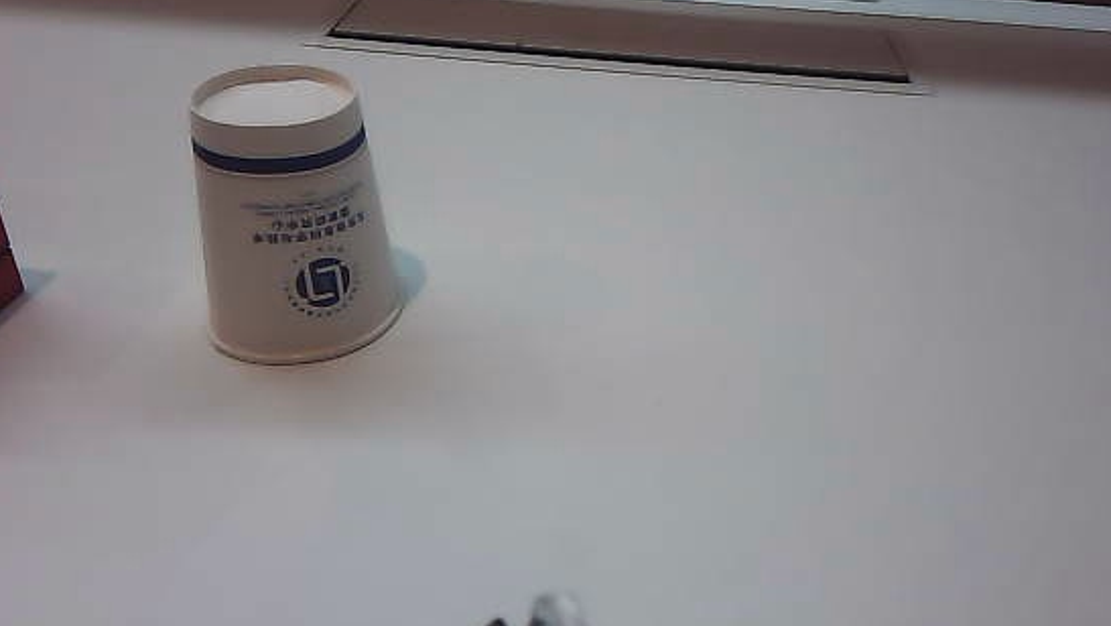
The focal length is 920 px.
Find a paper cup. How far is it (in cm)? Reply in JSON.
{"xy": [301, 281], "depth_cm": 31.5}
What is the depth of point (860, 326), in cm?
36.8
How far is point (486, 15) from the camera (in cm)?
64.3
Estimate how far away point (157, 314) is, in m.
0.345
